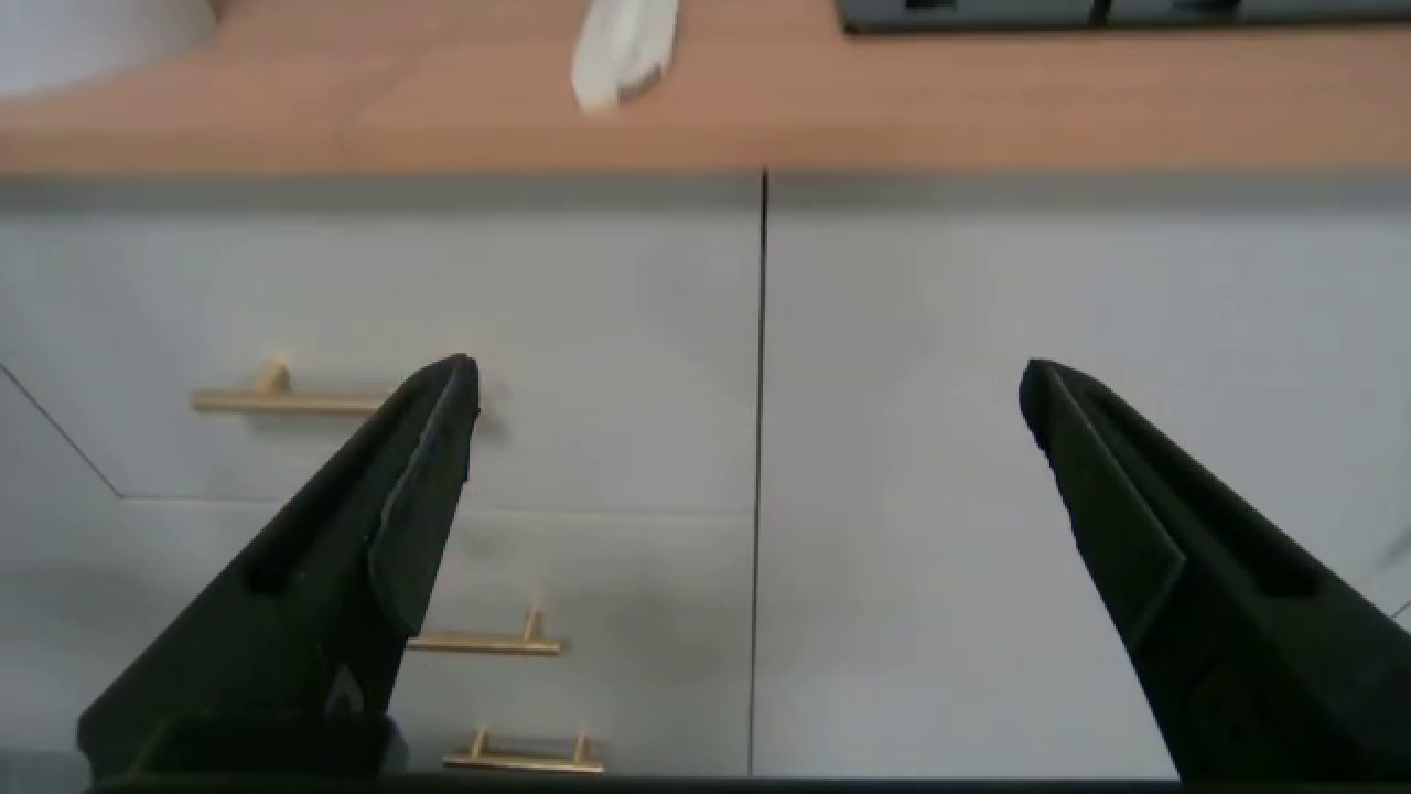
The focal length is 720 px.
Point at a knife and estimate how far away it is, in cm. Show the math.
Pixel: (625, 51)
Endpoints: (572, 57), (671, 57)
Size in the image = 671 - 572 = 99 px
True size ≈ 3.9 cm
Depth = focal length × true size / size in the image = 720 × 3.9 / 99 = 28.4 cm
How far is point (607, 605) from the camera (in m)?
0.577
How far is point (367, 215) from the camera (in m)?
0.333
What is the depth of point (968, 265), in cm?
35.0
